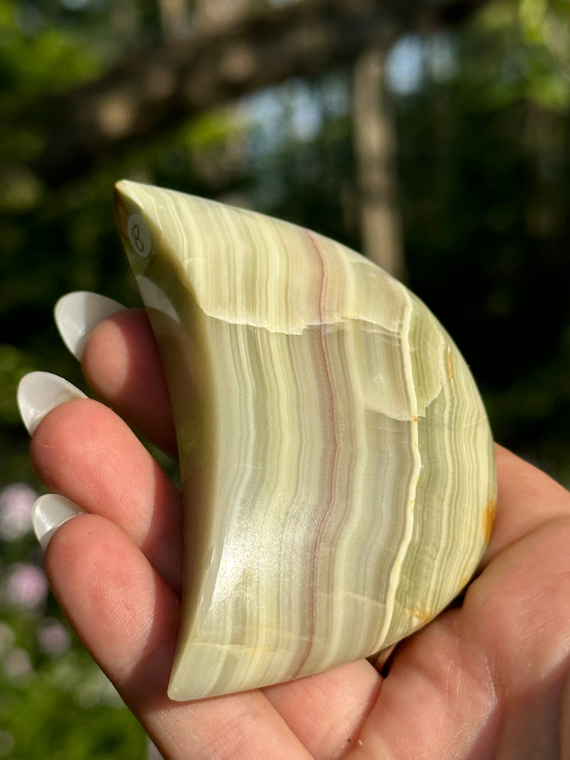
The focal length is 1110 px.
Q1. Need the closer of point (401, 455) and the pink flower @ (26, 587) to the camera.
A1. point (401, 455)

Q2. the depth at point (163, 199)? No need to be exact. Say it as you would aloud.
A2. sixty-seven centimetres

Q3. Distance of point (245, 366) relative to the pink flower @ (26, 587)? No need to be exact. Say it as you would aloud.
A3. fifty-five centimetres

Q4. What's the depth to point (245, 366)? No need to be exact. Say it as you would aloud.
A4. sixty-five centimetres

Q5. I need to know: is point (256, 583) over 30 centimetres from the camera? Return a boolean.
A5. true

